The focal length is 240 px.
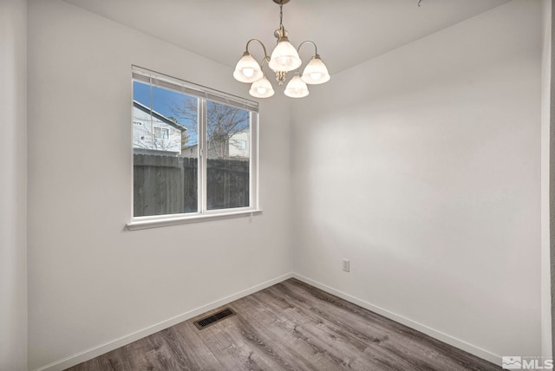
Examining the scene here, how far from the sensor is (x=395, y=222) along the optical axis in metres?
2.20

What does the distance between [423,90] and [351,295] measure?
2.12 m

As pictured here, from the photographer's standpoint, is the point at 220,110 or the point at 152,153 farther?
the point at 220,110

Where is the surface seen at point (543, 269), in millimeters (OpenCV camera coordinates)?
(1620, 510, 1436)

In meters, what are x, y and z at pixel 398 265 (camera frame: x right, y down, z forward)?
(1.12, 0.74, 2.18)

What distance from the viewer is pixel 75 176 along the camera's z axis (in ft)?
5.49

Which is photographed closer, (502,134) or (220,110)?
(502,134)

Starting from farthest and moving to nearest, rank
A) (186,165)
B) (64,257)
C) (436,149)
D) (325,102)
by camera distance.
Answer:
(325,102) > (186,165) > (436,149) > (64,257)

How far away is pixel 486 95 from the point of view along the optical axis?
1.71 meters

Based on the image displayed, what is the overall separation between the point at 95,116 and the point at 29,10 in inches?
27.6

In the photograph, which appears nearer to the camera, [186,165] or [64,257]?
[64,257]

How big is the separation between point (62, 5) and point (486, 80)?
304cm

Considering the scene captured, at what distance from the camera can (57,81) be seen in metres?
1.61

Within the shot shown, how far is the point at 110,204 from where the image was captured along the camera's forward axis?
182 centimetres

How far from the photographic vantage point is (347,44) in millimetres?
2127

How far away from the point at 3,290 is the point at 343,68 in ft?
10.1

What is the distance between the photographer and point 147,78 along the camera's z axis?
2025 mm

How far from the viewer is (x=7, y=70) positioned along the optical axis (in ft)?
4.02

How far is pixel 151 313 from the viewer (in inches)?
79.4

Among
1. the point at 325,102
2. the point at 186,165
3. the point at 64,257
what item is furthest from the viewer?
the point at 325,102

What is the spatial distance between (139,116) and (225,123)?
0.85 metres

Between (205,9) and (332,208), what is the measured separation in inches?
85.3

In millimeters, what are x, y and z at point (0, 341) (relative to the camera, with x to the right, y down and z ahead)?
(-1359, 768, 1155)
